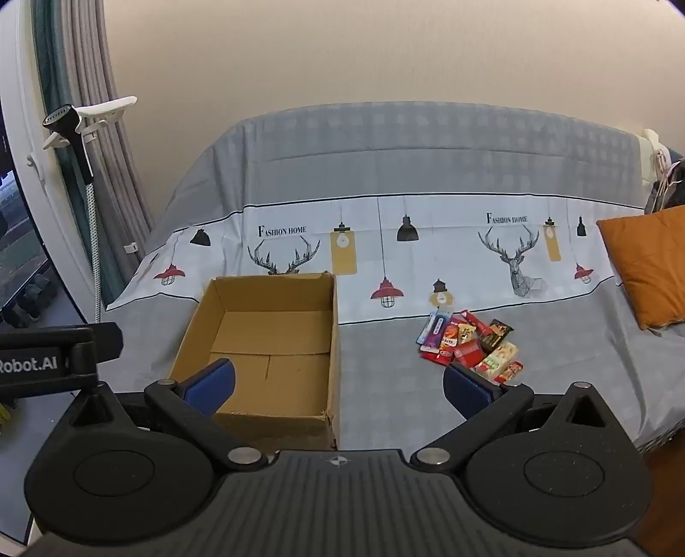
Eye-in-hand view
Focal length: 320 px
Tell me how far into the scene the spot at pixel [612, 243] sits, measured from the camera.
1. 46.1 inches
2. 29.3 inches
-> 2
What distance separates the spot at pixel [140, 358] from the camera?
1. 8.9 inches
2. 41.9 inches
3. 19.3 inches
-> 3
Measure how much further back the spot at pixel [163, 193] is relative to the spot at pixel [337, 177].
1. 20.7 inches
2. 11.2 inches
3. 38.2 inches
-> 2
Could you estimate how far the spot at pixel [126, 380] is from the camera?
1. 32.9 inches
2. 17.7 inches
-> 2
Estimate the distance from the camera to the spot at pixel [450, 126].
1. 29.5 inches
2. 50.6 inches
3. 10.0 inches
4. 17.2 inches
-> 1
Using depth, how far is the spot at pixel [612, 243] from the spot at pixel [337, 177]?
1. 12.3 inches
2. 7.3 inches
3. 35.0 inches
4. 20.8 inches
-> 3
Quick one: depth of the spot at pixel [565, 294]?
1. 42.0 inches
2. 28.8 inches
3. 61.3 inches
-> 2
